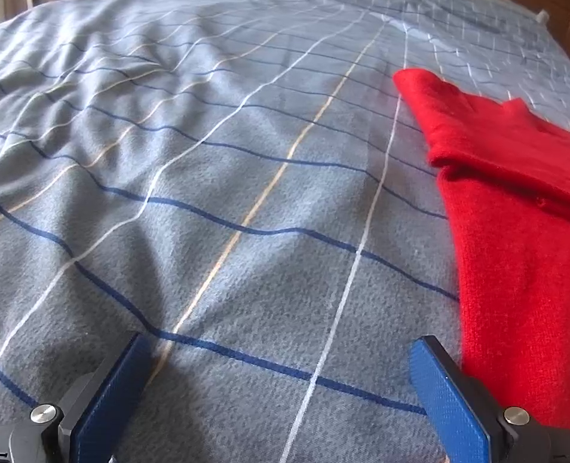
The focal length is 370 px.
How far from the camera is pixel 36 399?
0.078 meters

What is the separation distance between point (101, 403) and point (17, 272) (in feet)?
0.218

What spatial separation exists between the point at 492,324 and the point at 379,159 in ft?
0.362

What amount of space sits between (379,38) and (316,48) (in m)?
0.198

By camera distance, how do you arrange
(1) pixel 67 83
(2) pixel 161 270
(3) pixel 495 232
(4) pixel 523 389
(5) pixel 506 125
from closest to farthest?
1. (4) pixel 523 389
2. (2) pixel 161 270
3. (3) pixel 495 232
4. (1) pixel 67 83
5. (5) pixel 506 125

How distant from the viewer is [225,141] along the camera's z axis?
0.619 feet

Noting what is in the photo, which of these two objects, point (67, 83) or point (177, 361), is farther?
point (67, 83)

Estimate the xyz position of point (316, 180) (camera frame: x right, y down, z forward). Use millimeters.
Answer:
(14, -22, 162)

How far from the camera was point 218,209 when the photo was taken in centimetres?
14.9

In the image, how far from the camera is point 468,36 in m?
0.819

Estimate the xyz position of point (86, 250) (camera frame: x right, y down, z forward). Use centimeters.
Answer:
(-7.1, 0.6, 11.9)

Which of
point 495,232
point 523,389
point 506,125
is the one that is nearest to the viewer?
point 523,389

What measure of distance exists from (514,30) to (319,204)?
4.634 ft

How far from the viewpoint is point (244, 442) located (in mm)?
84

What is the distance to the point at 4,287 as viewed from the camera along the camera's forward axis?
0.324 ft

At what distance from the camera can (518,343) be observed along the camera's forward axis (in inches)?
4.21

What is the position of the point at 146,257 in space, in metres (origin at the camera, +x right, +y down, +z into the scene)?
(-0.050, 0.009, 0.127)

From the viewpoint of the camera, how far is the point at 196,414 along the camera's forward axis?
0.086m

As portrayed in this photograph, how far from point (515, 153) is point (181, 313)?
24.2 centimetres

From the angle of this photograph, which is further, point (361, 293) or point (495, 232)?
point (495, 232)

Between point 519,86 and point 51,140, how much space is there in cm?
57.2

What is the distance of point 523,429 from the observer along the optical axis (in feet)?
0.203

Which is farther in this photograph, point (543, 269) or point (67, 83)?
point (67, 83)
